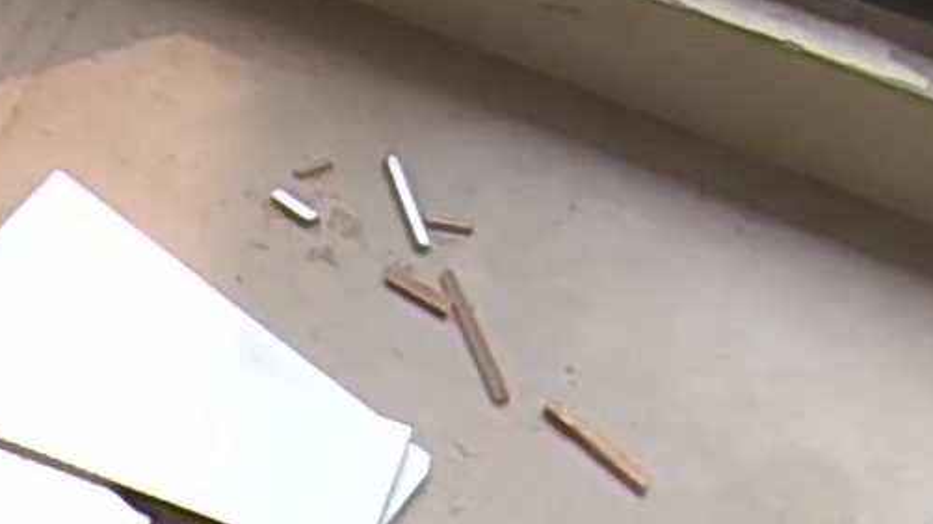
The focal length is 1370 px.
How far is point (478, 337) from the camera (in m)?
0.540
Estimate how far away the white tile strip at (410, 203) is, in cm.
56.4
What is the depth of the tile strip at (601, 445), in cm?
52.6
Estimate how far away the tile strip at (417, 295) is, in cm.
55.4
